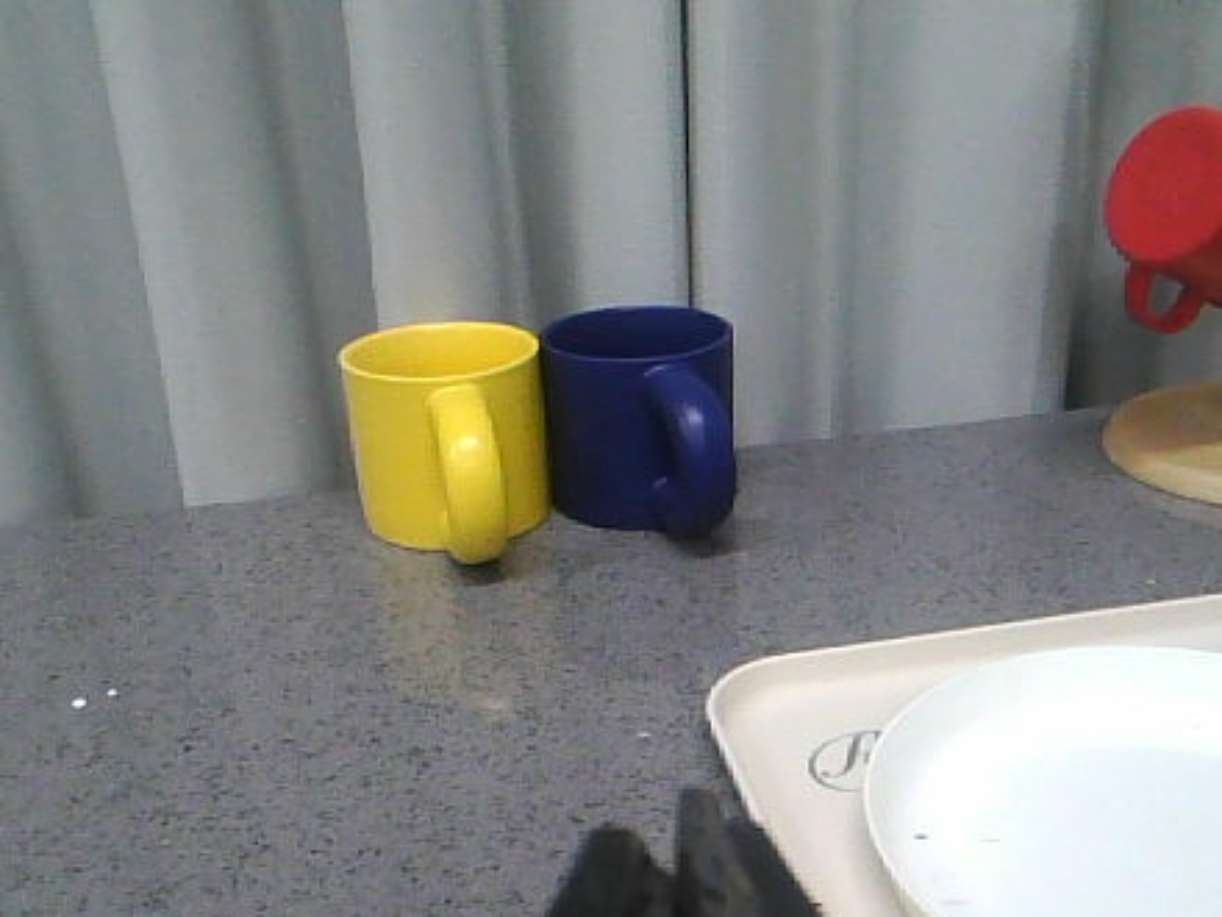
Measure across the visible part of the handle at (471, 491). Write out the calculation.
Actual span: about 7.5 cm
Opposite edges: (459, 384), (480, 563)
Apparent span = sqrt((480 - 459)^2 + (563 - 384)^2) = 180 px
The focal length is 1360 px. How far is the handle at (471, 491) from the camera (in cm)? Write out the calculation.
Depth = focal length * actual span / apparent span = 1360 * 7.5 / 180 = 56.7 cm
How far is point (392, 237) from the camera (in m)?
0.635
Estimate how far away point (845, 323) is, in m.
0.705
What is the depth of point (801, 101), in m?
0.645
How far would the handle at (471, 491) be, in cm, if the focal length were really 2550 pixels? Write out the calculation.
Depth = focal length * actual span / apparent span = 2550 * 7.5 / 180 = 106.2 cm
